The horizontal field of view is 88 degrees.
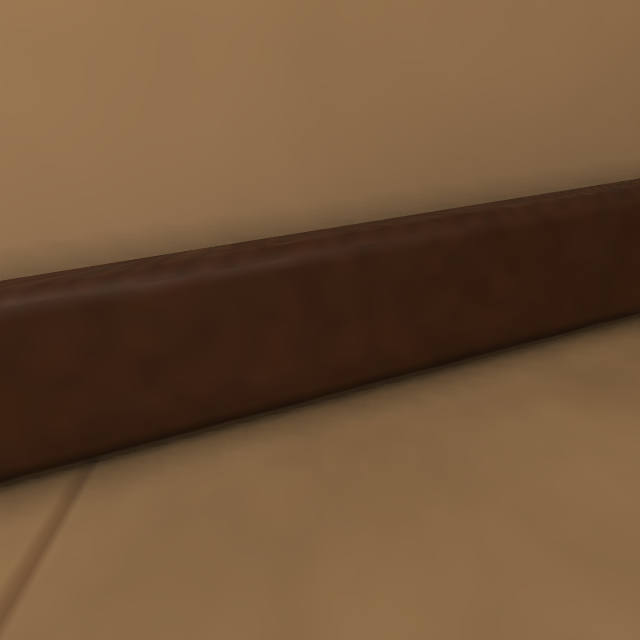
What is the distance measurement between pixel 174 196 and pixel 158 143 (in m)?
0.054

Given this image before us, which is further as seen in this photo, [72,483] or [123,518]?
[72,483]

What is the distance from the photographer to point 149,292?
0.229m

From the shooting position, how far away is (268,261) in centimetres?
24.5

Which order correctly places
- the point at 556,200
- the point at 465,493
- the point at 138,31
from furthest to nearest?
1. the point at 138,31
2. the point at 556,200
3. the point at 465,493

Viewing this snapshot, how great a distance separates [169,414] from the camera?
25.5 centimetres

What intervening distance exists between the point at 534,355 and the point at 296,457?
0.812ft

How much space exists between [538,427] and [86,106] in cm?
49.2

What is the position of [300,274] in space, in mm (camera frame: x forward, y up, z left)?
(251, 34, 15)

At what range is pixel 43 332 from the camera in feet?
0.717

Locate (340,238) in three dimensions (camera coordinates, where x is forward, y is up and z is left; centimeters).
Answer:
(26.2, 6.4, -1.6)

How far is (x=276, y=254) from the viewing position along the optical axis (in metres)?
0.249

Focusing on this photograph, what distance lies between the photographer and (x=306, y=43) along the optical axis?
367 mm

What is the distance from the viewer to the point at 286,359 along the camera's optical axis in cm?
26.7

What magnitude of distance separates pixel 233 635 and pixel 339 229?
0.299 metres

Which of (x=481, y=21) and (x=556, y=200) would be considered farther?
(x=481, y=21)

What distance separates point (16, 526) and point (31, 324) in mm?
127

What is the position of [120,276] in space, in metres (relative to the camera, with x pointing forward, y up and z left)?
(0.229, 0.030, 0.138)

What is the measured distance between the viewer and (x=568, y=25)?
1.430ft

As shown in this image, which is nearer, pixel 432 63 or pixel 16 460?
pixel 16 460

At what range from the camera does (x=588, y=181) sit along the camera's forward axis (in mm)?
508

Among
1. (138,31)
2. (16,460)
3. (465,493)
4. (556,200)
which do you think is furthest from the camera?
(138,31)

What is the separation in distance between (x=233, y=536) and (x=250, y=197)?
1.120ft
